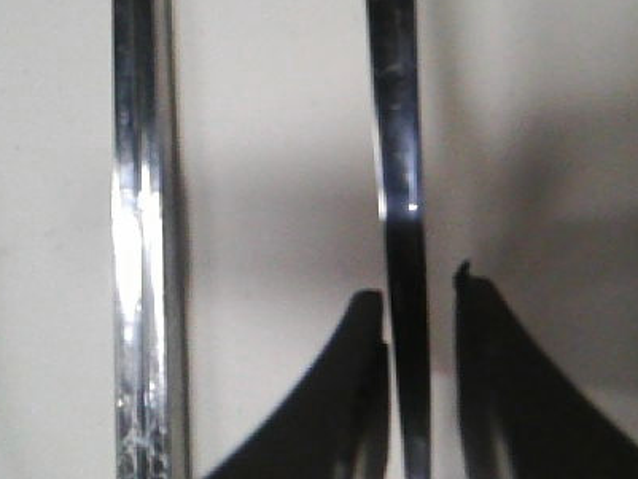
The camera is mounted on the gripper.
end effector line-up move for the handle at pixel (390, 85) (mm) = 5 to the left and 42 up
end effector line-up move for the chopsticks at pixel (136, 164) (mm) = 52 to the left and 16 up
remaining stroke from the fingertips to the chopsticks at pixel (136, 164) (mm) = 31
